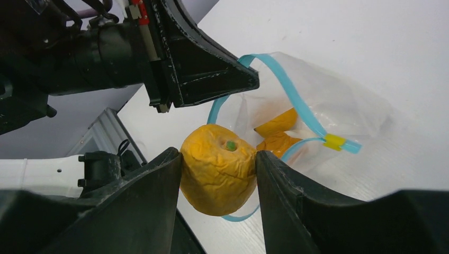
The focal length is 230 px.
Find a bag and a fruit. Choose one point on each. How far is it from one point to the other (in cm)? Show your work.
Bag: at (343, 114), depth ~ 39.6 cm
Fruit: at (218, 155), depth ~ 13.5 cm
Offset across the image ~ 21.7 cm
Depth offset = 39.6 - 13.5 = 26.1 cm
Distance = sqrt(offset across the image**2 + depth offset**2) = sqrt(21.7**2 + 26.1**2) = 33.9 cm
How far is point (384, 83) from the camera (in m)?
0.386
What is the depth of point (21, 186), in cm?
35.0
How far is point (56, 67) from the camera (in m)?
0.192
